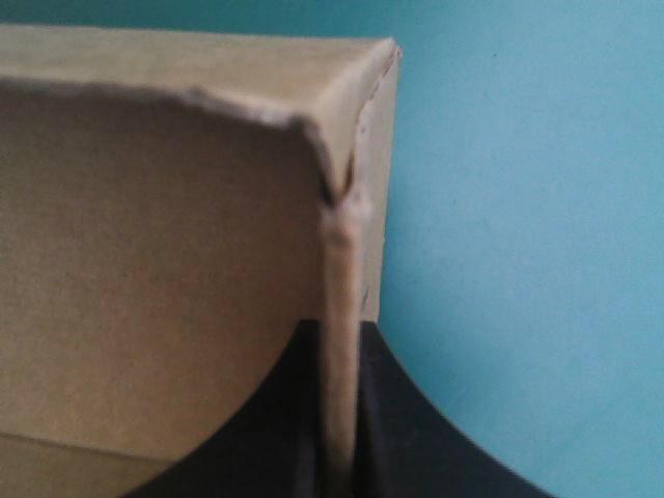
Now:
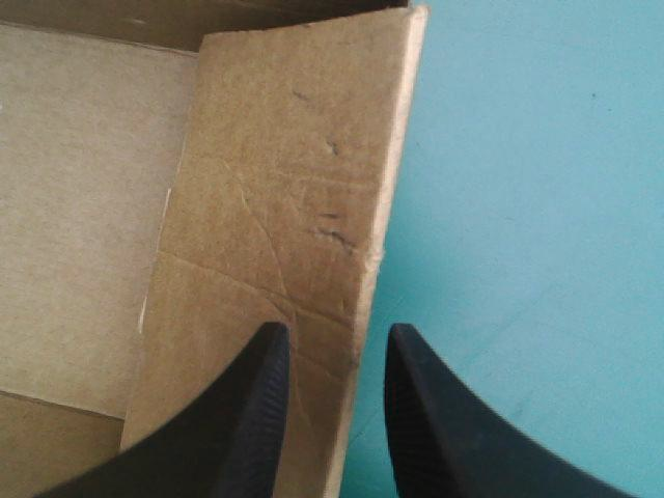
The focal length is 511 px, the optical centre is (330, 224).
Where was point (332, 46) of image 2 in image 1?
moved
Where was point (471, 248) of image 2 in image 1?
[546, 306]
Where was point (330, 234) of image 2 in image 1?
moved
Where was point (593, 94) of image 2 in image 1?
out of view
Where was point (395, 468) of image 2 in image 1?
on the gripper
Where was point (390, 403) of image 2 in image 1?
on the gripper
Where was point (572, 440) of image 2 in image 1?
out of view
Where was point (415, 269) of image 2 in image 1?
[484, 325]
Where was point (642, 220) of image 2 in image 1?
out of view
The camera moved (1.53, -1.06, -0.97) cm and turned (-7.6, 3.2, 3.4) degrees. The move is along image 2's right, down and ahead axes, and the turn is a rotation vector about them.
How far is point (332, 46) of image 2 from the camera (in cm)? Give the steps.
Same point in image 1: it moved, so can't triangulate
Estimated depth ≈ 14.1 cm
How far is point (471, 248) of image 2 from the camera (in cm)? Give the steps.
Same point in image 1: (546, 306)
Lens distortion: small
Corrected for the turn = (546, 306) rotated by (7.6, -3.2, -3.4) degrees = (513, 225)
Shift in x = 513 - 471 = 42 px
Pixels from centre = 513 - 330 = 183 px
Depth = (focal length · move right - pixels from centre · move ahead) / shift = (511 · 1.53 - 183 · (-0.97)) / 42 = (781.83 - (-177.51)) / 42 = 959.34 / 42 = 22.8 cm
